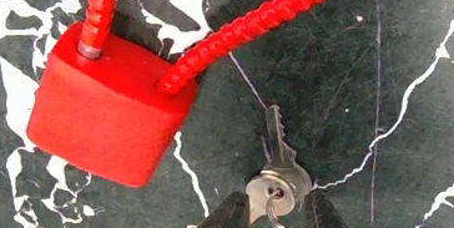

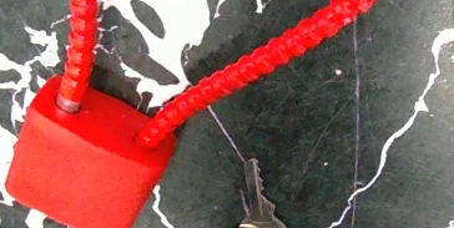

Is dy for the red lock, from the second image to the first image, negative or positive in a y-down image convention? negative
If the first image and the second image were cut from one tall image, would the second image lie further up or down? up
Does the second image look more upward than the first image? yes
